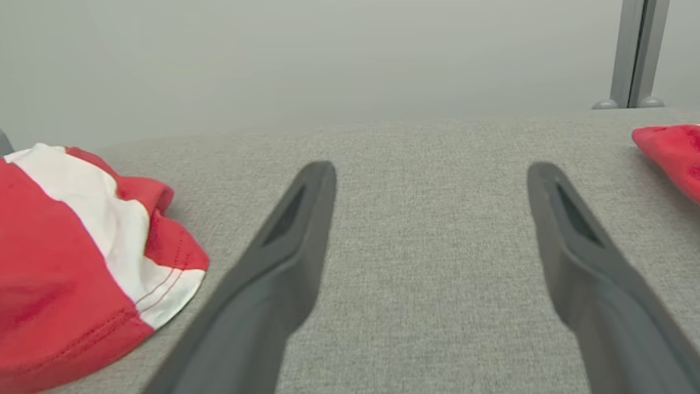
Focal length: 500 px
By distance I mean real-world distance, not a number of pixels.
distance pixel (199, 339) to pixel (532, 276) = 22 centimeters.
straight-line distance pixel (217, 184) to pixel (258, 33) = 39 centimeters.
farther from camera (pixel (447, 81) vs pixel (532, 276)) = Pixel (447, 81).
pixel (447, 81) → pixel (376, 203) length = 43 centimeters.
